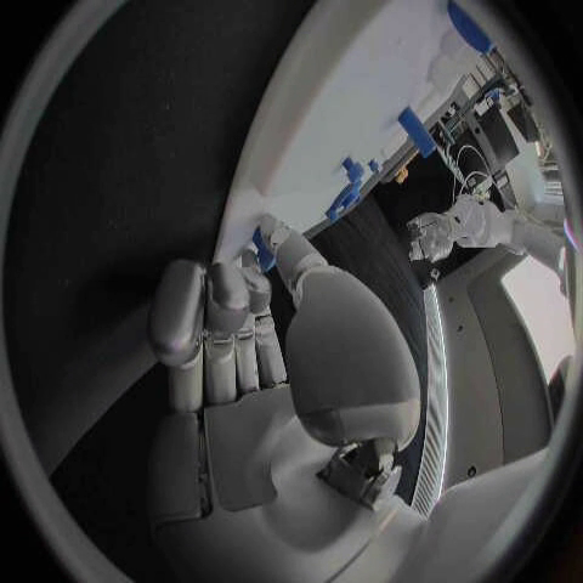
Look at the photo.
Of point <225, 208> and point <243, 157>, the camera is closer to point <243, 157>.
The distance between the lens and point <254, 224> is 11.8 centimeters.
When point <337, 231> and point <293, 205> are compared by distance to the camera, the closer is point <293, 205>.
Point <157, 238> lies at roughly 6.3 centimeters from the camera.
The actual distance between point <225, 208> and point <254, 224> is close to 3.3 centimeters.
The vector from point <293, 205> to point <337, 231> has a length of 114.1 centimeters.
Point <157, 238> and point <355, 227> sit about 155.1 centimeters from each other.
Measured from the camera, point <355, 227> is 138.0 centimeters away.
